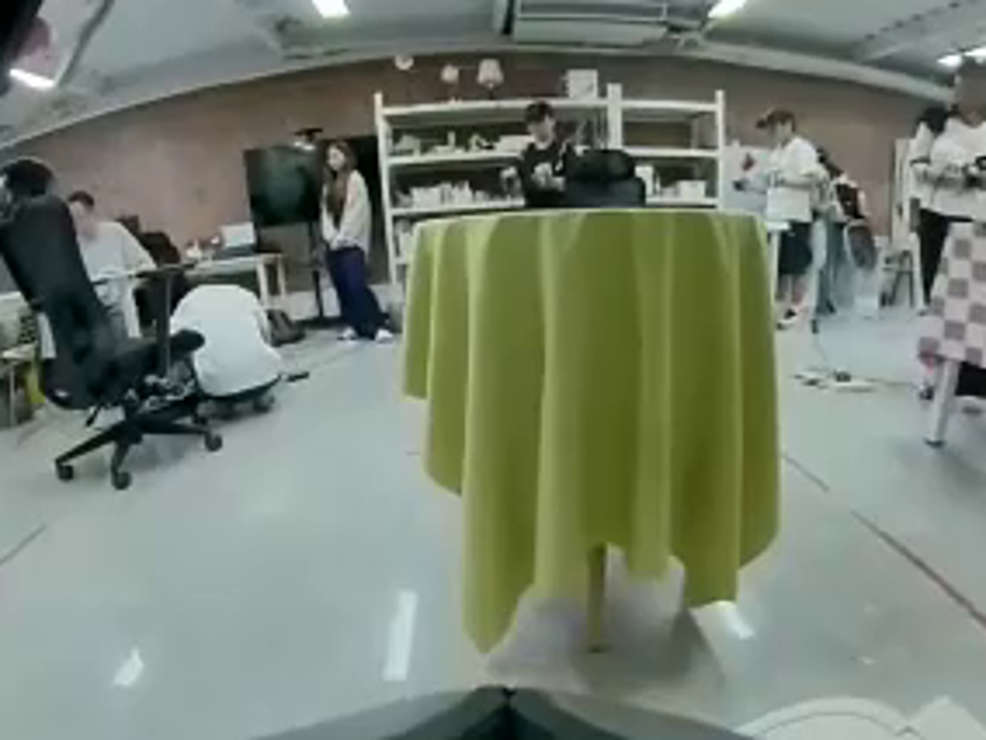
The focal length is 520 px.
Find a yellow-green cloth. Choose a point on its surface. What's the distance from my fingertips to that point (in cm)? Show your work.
Where the fingertips would meet: at (482, 686), depth ≈ 10.7 cm
Yellow-green cloth: at (598, 383), depth ≈ 68.0 cm
Forward = object depth - fingertip depth = 68.0 - 10.7 = 57.3 cm
Right of the fingertips ≈ 11.7 cm
Down from the fingertips ≈ -12.7 cm
Distance = sqrt(forward^2 + right^2 + down^2) = sqrt(57.3^2 + 11.7^2 + (-12.7)^2) = 59.8 cm
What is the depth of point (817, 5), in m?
3.44
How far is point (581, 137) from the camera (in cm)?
438.5
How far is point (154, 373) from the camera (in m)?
1.72
